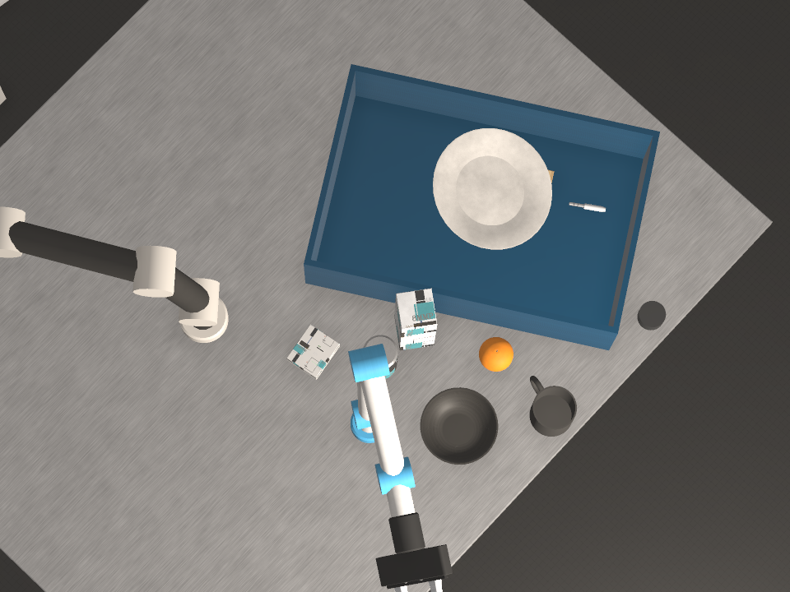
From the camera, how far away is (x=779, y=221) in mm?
5728

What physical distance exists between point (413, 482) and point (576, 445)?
1282 mm

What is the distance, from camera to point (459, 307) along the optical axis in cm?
477.9

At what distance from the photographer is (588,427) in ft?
18.450

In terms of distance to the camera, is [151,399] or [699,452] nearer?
[151,399]

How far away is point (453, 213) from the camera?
480.9 centimetres

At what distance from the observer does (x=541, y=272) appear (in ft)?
16.019

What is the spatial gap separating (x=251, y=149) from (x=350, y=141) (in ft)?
0.641

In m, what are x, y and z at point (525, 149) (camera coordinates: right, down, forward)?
(0.252, -0.283, 4.863)

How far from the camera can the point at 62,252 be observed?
447.8cm

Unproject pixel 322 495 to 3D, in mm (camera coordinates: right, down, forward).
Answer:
(-138, 379, 4790)

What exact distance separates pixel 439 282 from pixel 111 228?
64.4 centimetres

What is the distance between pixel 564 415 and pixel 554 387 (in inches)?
3.75

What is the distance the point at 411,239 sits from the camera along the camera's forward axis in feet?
16.050

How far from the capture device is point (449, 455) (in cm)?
479.1

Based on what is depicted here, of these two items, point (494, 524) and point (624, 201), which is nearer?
point (624, 201)

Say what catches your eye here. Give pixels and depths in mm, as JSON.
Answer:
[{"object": "cap", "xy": [651, 315], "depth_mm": 4840}, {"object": "bowl", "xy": [458, 426], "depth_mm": 4817}]
